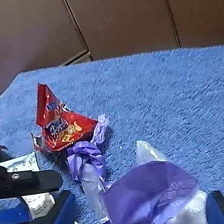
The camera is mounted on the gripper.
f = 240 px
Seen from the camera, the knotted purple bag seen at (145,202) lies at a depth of 11.0 cm.
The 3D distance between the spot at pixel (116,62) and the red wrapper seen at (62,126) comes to 17.8 cm.
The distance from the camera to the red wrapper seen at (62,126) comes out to 25.6 cm.
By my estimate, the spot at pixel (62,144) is 23.1 cm from the camera.
